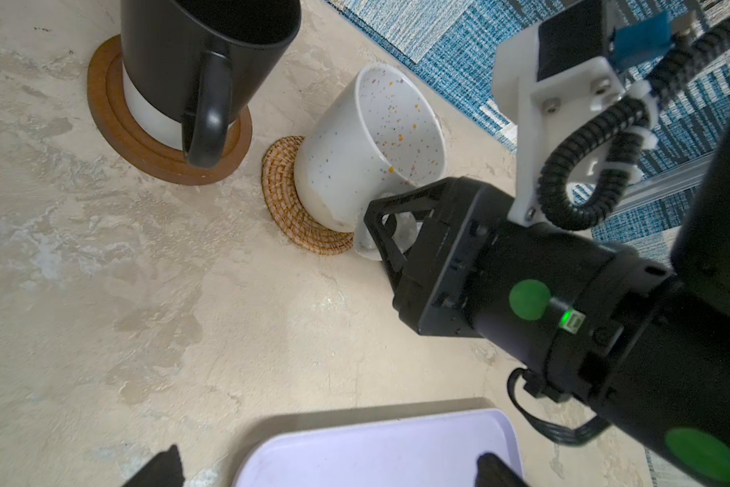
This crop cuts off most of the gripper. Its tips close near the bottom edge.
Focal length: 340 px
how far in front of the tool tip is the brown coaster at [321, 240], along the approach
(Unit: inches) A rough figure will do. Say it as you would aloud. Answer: eight inches
